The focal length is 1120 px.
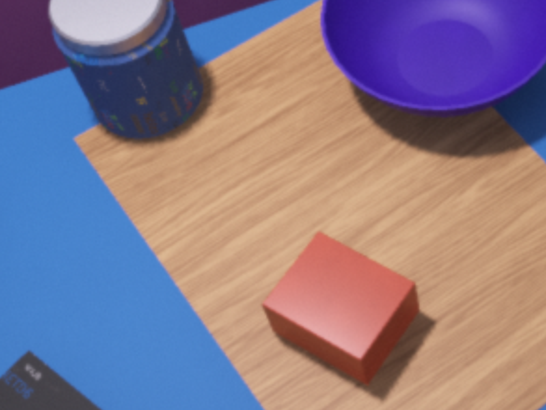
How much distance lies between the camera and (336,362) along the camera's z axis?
0.764 m

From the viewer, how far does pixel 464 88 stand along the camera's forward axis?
34.38 inches

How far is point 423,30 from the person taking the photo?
2.987 ft

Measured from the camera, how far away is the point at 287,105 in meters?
0.899

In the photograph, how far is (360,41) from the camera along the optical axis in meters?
0.894
